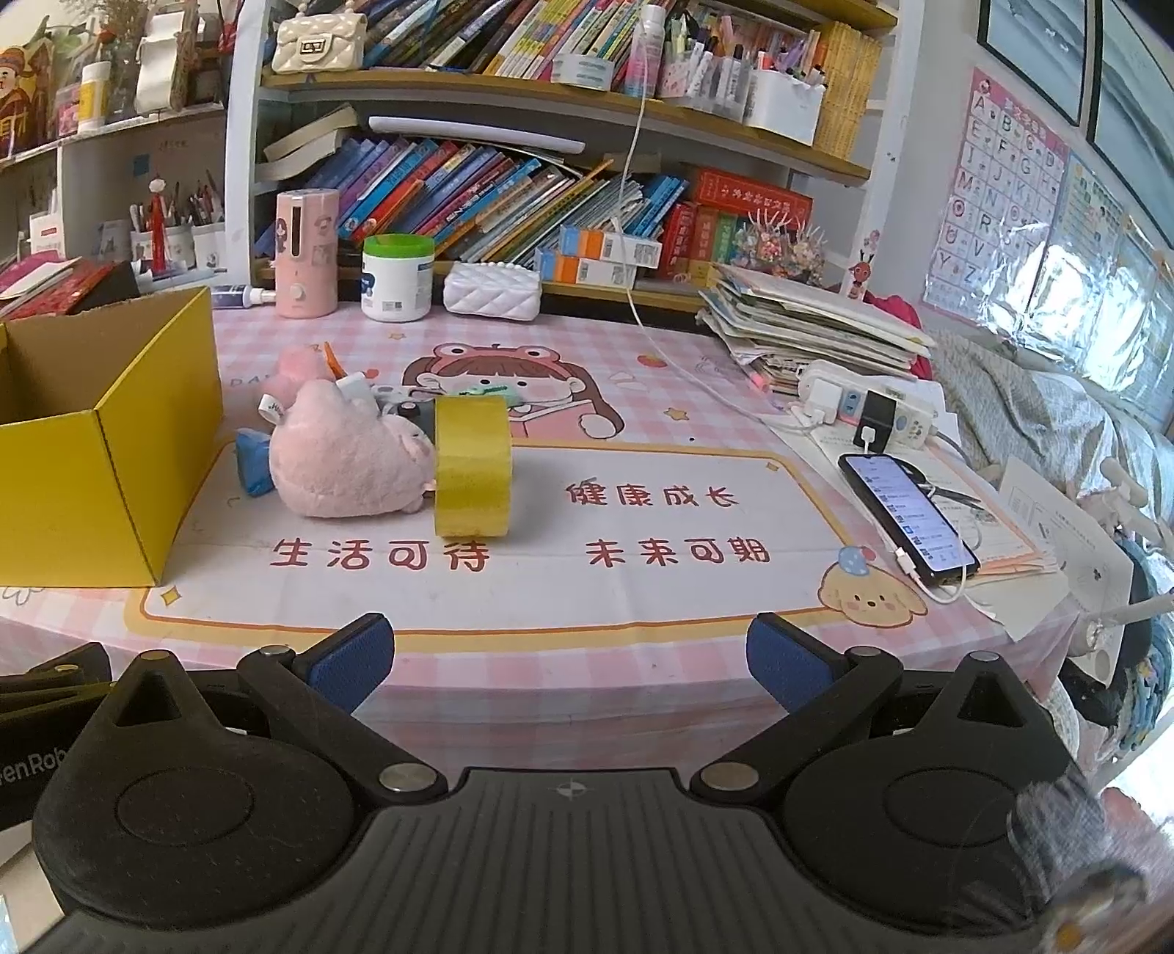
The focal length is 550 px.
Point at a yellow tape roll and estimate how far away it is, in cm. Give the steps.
Location: (472, 467)
Endpoints: (472, 537), (473, 395)
Span in the image = √((473 - 472)² + (537 - 395)²) = 142 px
Actual span ≈ 8.2 cm
Distance from the camera = focal length · actual span / span in the image = 550 · 8.2 / 142 = 31.8 cm
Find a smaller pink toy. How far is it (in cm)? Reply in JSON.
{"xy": [298, 368], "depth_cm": 39.0}
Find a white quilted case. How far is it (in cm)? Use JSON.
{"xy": [494, 292], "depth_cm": 64.6}
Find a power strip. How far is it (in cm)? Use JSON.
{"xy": [910, 423], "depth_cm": 53.7}
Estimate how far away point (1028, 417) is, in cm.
98.3
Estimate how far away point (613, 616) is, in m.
0.305
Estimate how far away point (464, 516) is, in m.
0.303
